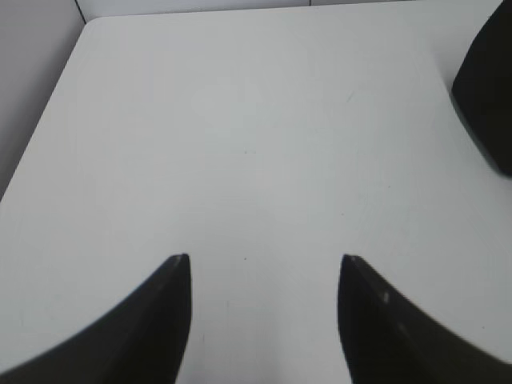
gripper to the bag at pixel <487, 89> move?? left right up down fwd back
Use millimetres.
right 249 / up 8 / forward 343
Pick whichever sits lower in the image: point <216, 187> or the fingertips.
the fingertips
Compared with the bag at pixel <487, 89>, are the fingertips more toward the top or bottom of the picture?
bottom
